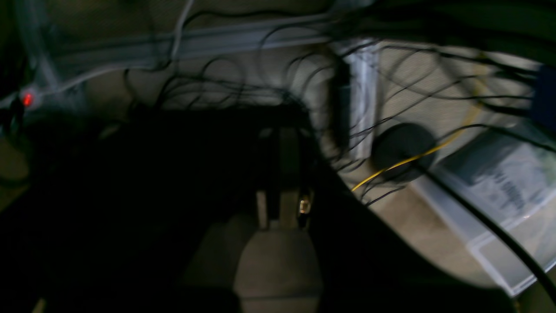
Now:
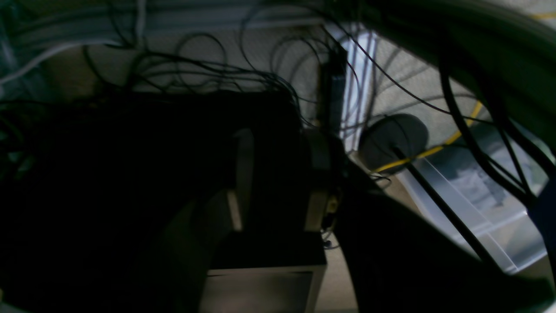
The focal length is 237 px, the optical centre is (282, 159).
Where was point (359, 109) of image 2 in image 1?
[367, 118]
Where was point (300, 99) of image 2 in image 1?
[312, 111]
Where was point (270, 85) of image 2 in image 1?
[282, 99]
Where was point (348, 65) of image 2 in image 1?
[352, 76]
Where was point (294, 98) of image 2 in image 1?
[304, 110]
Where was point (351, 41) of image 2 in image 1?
[354, 54]
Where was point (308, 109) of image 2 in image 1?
[320, 120]
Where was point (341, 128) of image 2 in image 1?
[350, 137]
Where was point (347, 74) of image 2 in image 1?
[351, 84]
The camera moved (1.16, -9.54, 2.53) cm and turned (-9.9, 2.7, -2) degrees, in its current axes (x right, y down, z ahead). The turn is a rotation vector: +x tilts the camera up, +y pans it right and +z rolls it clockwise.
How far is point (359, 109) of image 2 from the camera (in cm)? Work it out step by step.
Same point in image 1: (367, 118)
Lens distortion: small
With the camera's turn undone = (367, 118) rotated by (9.9, -2.7, 2) degrees = (360, 78)
Shift in y = 78 − 109 = -31 px
Pixels from centre = 78 − 159 = -81 px
Depth = (focal length × move down − pixels from centre × move ahead) / shift = (237 × (-9.54) − (-81) × 2.53) / (-31) = (-2260.98 − (-204.93)) / (-31) = -2056.05 / (-31) = 66.3 cm
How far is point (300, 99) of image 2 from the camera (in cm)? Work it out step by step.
Same point in image 1: (312, 111)
Lens distortion: small
With the camera's turn undone = (312, 111) rotated by (9.9, -2.7, 2) degrees = (304, 68)
Shift in y = 68 − 99 = -31 px
Pixels from centre = 68 − 159 = -91 px
Depth = (focal length × move down − pixels from centre × move ahead) / shift = (237 × (-9.54) − (-91) × 2.53) / (-31) = (-2260.98 − (-230.23)) / (-31) = -2030.75 / (-31) = 65.5 cm
